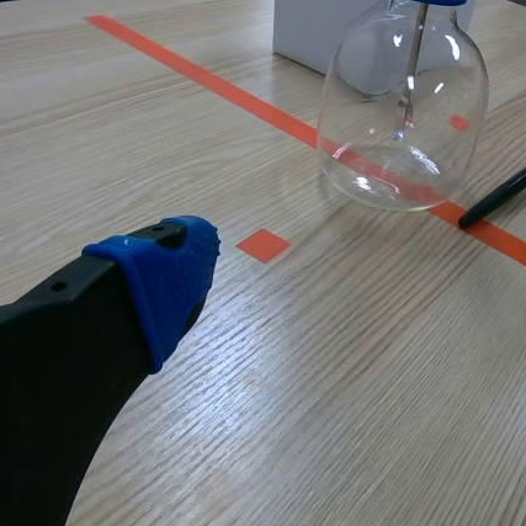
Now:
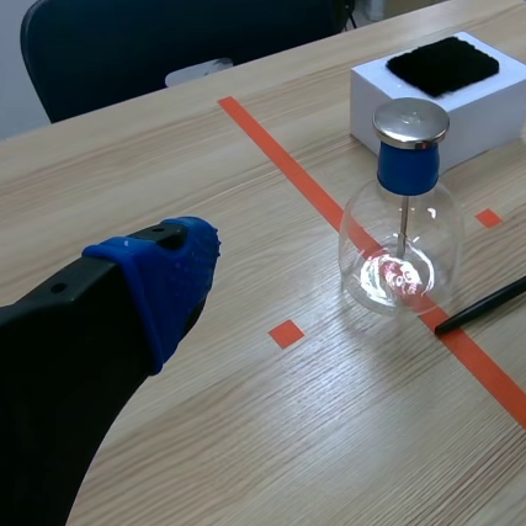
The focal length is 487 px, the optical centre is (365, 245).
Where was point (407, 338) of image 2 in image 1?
[427, 235]
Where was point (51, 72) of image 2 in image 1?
out of view
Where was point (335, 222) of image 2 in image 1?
[287, 127]
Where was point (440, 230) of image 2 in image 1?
[472, 68]
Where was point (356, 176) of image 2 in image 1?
[297, 86]
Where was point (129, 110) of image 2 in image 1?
out of view
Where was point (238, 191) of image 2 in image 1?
[139, 100]
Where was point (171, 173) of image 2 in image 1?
[28, 82]
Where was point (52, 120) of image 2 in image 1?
out of view
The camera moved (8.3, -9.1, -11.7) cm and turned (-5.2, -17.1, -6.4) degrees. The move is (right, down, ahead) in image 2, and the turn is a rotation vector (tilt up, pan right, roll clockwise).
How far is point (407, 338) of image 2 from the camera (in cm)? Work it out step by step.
Match in image 1: (427, 235)
Lens distortion: small
Without the rotation = (427, 235) rotated by (5.2, 17.1, 6.4) degrees = (590, 204)
Parallax in x = 590 - 407 = 183 px
Pixels from centre = 590 - 365 = 225 px
Depth = (focal length × move right - pixels from centre × move ahead) / parallax = (487 × 8.3 - 225 × (-11.7)) / 183 = (4042.1 - (-2632.5)) / 183 = 6674.6 / 183 = 36.5 cm
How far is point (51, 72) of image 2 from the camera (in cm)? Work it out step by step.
Match in image 1: out of view, so can't triangulate
Depth ≈ 59.0 cm
